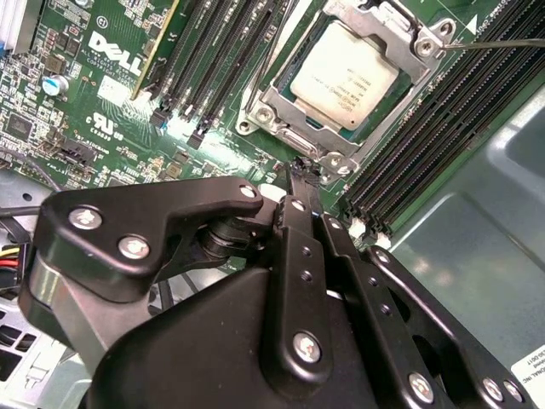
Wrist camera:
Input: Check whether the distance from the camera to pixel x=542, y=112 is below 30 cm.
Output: Yes
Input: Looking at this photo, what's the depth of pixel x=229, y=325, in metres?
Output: 0.068 m
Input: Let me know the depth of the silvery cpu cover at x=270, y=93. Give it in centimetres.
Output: 16.9 cm
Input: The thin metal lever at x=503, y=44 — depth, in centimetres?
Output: 13.0 cm
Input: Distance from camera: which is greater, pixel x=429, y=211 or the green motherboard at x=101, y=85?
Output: Pixel x=429, y=211
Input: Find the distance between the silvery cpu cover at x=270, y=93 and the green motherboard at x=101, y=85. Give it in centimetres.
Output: 8.6 cm
